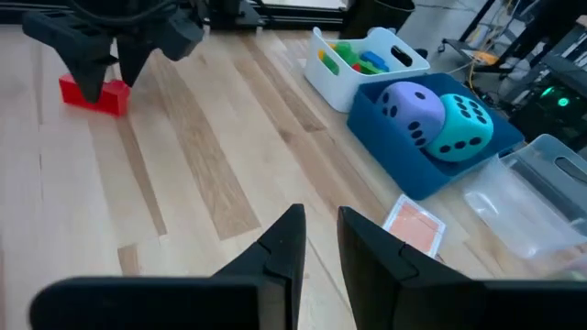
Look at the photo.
lateral move to align with the blue bin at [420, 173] (centimetres; use signs: + is right)	15.3
forward distance from the gripper tips along the tool axis to the blue bin (centimetres)	26.5
